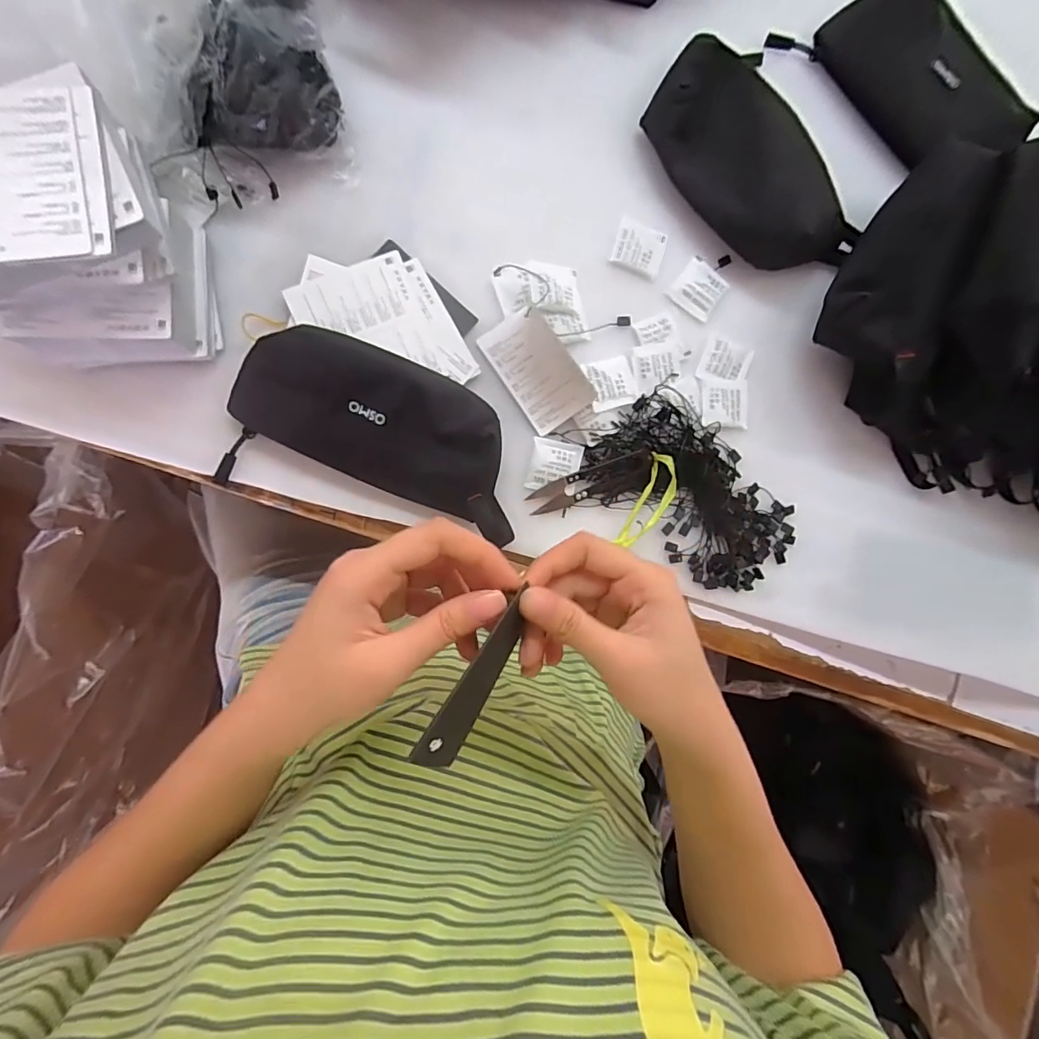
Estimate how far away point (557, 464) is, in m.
0.395
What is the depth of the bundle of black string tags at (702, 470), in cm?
40.7
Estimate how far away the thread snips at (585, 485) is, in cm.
39.6
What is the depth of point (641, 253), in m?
0.405
